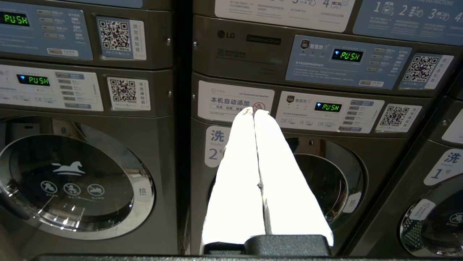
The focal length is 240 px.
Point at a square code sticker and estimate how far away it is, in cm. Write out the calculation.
Position in the image: (129, 90)
Edges: (109, 93), (149, 93)
Apparent size = 149 − 109 = 40 px
Actual size ≈ 10.0 cm
Distance from the camera = focal length × actual size ÷ apparent size = 240 × 10.0 ÷ 40 = 60.0 cm
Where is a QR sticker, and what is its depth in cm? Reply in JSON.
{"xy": [423, 63], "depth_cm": 57.2}
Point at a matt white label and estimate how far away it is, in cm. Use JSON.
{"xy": [37, 87], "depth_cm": 57.9}
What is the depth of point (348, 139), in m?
0.69
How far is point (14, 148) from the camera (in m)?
0.70
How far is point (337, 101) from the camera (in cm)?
61.3
